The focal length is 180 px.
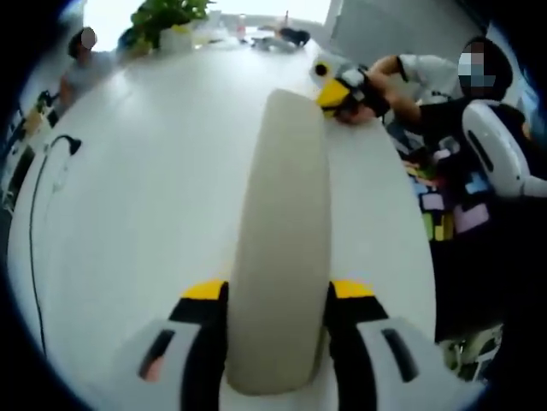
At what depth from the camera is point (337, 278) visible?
13.2 centimetres

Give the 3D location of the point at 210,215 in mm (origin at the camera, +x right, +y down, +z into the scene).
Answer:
(-59, 11, 146)

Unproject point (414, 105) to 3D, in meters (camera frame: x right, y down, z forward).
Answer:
(0.270, -0.193, 0.241)

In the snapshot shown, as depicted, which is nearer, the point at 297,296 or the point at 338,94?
the point at 297,296

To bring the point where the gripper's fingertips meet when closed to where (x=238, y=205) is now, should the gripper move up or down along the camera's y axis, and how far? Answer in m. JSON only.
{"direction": "up", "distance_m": 0.048}

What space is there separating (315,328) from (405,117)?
380mm

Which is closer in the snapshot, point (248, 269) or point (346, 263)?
point (248, 269)

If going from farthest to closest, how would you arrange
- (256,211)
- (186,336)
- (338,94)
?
(338,94) > (256,211) > (186,336)

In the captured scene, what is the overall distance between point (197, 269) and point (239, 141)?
5.58 inches

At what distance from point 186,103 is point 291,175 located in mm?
241

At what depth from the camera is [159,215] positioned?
137 millimetres

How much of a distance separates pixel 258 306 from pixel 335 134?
225 millimetres

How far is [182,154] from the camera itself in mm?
175

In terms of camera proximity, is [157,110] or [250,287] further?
[157,110]

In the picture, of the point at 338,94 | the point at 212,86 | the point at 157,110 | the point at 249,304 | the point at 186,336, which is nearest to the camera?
the point at 186,336

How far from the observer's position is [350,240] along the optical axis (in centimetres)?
15.0

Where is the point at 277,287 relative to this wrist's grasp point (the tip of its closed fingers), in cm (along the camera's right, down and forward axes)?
(0.2, -0.6, -3.7)

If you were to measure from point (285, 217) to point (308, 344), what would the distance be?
0.250 ft

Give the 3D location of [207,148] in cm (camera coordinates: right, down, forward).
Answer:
(-8.0, -6.0, 18.3)

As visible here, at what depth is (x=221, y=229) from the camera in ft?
0.461

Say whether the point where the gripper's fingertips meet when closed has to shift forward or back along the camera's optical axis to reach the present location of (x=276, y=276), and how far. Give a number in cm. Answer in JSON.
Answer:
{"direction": "back", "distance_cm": 3.5}

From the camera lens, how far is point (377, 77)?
0.207m

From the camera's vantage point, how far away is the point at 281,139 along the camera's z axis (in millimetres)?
127

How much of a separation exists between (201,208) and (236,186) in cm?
3.9

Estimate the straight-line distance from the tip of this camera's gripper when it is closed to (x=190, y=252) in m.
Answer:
0.070

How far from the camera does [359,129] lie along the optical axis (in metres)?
0.243

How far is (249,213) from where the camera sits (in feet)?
0.340
